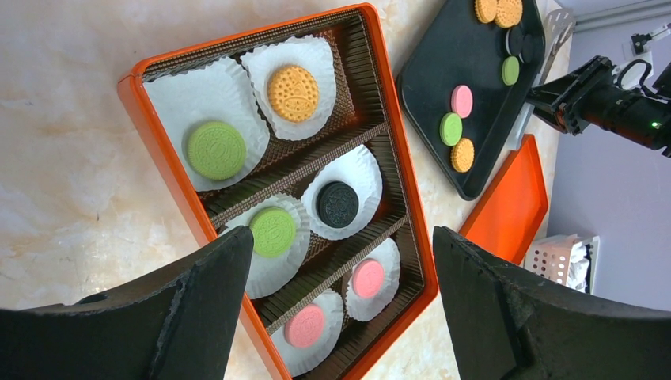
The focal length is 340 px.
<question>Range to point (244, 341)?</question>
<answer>Roughly 30.9 cm.</answer>
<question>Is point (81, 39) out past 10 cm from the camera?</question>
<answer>yep</answer>
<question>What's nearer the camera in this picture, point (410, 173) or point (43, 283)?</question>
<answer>Point (43, 283) is in front.</answer>
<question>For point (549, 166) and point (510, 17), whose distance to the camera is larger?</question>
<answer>Point (549, 166) sits farther back.</answer>
